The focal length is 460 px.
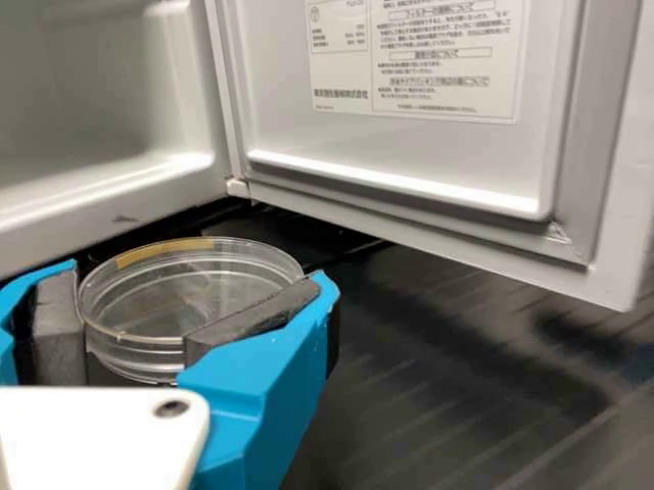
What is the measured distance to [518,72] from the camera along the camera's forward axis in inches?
8.15

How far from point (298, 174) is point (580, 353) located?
0.719ft

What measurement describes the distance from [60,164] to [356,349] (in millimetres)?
352

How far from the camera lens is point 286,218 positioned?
0.452 meters

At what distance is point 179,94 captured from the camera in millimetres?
412

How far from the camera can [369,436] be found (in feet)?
0.709

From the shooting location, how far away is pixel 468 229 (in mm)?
252

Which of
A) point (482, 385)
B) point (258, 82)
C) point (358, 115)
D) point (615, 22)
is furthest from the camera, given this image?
point (258, 82)

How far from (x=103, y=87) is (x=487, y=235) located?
0.424 m

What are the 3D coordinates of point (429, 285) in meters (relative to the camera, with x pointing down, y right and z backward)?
(0.032, 0.076, -0.329)

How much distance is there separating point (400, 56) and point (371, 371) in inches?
6.82

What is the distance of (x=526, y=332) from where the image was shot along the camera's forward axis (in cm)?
27.4

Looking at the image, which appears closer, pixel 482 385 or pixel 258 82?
pixel 482 385

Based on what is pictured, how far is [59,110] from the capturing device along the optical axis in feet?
1.790

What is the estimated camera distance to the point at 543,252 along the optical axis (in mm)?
225

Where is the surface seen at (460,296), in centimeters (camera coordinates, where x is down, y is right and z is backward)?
(3.7, 9.3, -31.2)

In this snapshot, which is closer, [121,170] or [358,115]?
[358,115]
